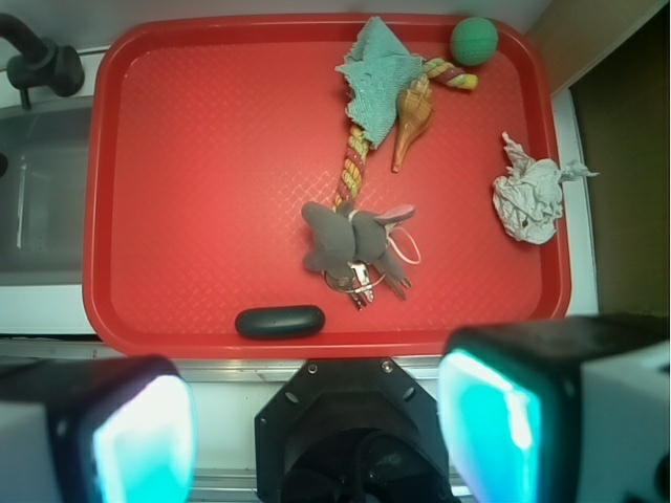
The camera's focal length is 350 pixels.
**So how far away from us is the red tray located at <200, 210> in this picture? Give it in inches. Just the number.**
11.9

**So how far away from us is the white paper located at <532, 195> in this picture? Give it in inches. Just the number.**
10.8

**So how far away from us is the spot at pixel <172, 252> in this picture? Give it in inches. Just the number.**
11.7

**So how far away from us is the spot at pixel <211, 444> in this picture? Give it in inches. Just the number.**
11.3

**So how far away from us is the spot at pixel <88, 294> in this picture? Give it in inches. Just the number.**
11.0

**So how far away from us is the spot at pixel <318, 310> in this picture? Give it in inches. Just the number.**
11.1

